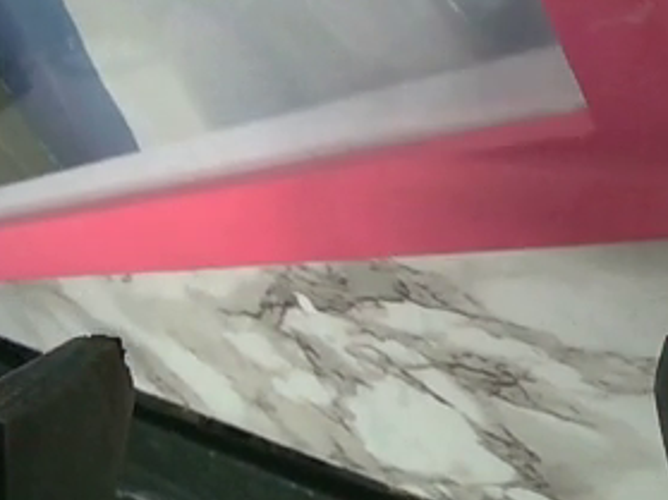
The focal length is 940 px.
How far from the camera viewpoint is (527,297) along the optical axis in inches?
7.69

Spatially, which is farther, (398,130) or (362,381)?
(362,381)

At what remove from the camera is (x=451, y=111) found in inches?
6.77

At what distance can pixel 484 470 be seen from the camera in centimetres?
25.0

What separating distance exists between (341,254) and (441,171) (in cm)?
4.4

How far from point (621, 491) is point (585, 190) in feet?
0.340

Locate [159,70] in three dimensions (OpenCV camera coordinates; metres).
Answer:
(-0.041, -0.042, 0.226)

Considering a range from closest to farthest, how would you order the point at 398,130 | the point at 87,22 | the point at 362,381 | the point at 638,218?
the point at 638,218
the point at 398,130
the point at 87,22
the point at 362,381

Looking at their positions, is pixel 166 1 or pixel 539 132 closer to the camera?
pixel 539 132

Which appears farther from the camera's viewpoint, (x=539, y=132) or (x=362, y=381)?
(x=362, y=381)

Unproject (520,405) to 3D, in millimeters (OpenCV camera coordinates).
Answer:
(45, 37, 221)

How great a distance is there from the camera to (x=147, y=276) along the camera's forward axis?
31.2 centimetres

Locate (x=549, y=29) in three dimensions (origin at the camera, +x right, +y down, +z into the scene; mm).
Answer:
(34, -35, 146)

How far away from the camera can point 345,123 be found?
194 millimetres

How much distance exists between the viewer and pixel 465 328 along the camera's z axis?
217 mm

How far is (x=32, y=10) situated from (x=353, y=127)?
4.01 inches

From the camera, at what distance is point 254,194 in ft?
0.692

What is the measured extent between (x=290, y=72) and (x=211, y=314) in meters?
0.121

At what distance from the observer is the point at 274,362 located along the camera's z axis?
29.2 centimetres

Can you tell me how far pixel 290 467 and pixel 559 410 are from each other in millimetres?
155

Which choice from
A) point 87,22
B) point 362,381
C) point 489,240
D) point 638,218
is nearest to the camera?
point 638,218

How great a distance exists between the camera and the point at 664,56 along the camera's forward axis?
11.7 centimetres

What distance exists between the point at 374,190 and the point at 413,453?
0.379 feet
